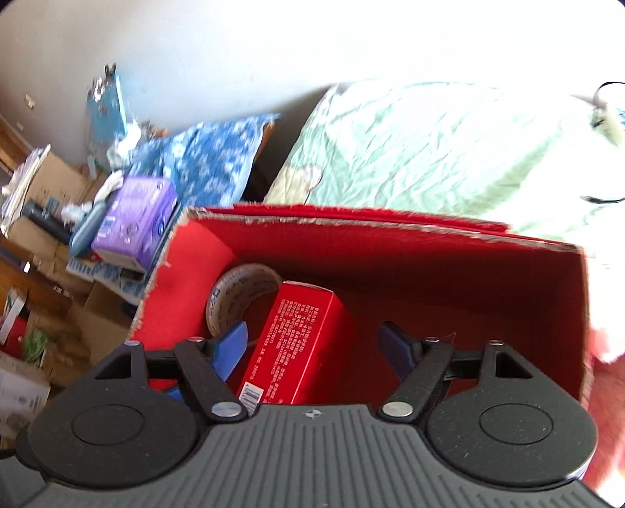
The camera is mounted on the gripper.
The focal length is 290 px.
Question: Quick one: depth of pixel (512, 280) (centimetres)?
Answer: 15.7 centimetres.

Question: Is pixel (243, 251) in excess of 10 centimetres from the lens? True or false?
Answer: True.

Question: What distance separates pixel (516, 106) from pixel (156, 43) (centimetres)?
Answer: 71.5 centimetres.

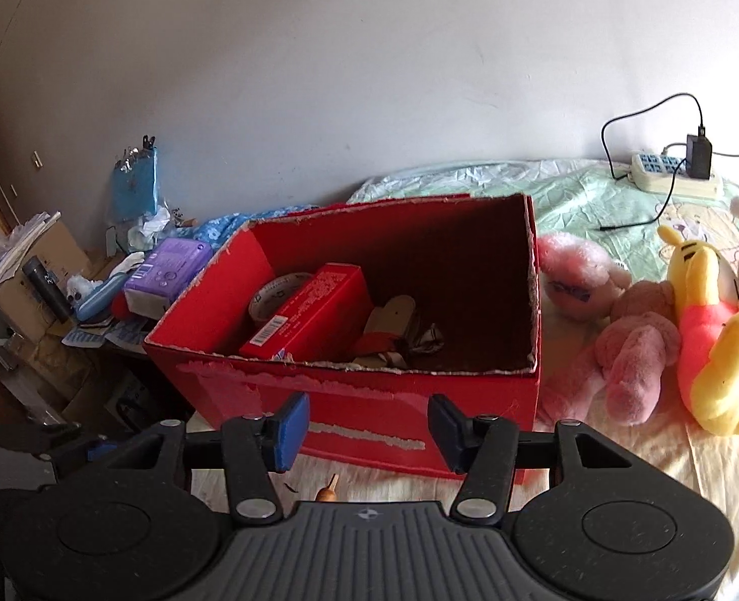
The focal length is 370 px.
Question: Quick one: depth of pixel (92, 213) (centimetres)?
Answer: 111.1 centimetres.

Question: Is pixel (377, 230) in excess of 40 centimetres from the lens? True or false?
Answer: False.

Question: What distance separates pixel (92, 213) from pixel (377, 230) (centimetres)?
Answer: 133.2 centimetres.

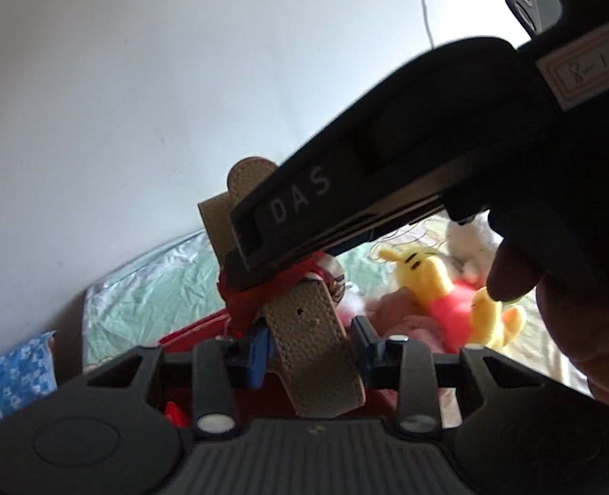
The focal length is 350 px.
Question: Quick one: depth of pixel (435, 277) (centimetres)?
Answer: 34.0 centimetres.

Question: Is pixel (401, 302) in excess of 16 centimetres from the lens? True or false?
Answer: True.

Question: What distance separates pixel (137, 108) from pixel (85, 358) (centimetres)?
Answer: 42.5 centimetres.

